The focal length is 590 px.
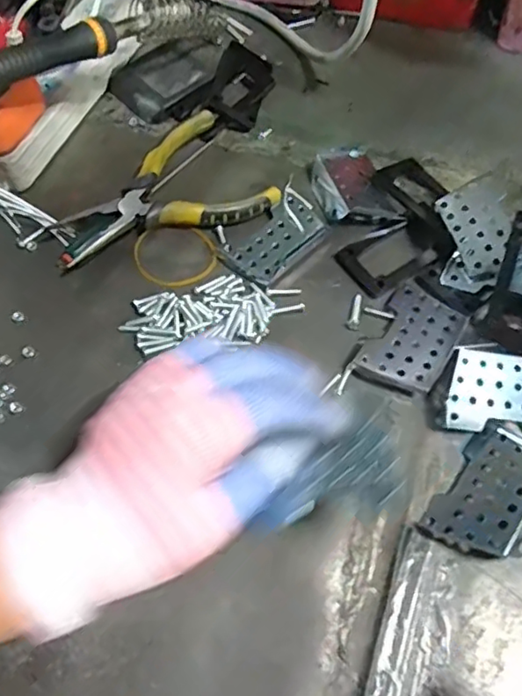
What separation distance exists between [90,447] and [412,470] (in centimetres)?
17.8

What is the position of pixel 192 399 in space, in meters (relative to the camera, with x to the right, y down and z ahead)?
(-0.027, 0.019, 0.228)

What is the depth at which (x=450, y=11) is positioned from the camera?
19.37 inches

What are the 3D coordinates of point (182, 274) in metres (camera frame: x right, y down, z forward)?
(-0.053, -0.049, 0.390)

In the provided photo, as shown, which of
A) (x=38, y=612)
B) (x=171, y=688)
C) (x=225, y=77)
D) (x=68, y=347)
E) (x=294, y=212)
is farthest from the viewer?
(x=225, y=77)

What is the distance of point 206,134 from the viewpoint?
44.1cm

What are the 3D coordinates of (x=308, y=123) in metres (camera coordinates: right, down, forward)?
(0.037, -0.178, 0.457)

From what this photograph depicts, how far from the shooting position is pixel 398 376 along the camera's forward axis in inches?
13.63

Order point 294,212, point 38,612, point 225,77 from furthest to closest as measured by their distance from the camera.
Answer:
1. point 225,77
2. point 294,212
3. point 38,612

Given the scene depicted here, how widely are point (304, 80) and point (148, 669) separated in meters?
0.429

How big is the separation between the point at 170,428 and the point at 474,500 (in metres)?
0.180

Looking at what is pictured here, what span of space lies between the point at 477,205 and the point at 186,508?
10.98 inches

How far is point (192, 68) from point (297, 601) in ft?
1.330

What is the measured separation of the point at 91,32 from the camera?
37.4cm

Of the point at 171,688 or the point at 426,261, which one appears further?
the point at 426,261

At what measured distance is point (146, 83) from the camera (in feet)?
1.519

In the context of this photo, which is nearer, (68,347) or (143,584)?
(143,584)

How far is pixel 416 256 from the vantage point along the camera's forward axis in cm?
39.7

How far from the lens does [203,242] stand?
406 millimetres

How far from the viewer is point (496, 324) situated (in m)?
0.360

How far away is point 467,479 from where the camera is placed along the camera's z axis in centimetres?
32.9

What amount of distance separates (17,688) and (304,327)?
0.785 feet

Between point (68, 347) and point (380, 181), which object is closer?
point (68, 347)
